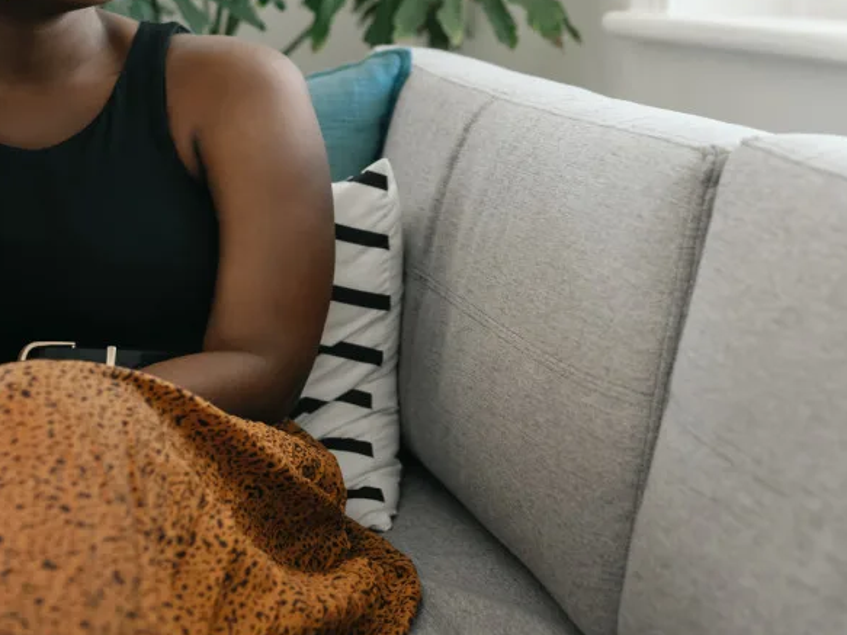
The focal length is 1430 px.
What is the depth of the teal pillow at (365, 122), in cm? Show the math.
Endpoints: (359, 60), (359, 174)
Physical size: about 15.5 cm
Apparent size = 174 - 60 = 114 px
Depth = focal length * physical size / apparent size = 1430 * 15.5 / 114 = 194.4 cm
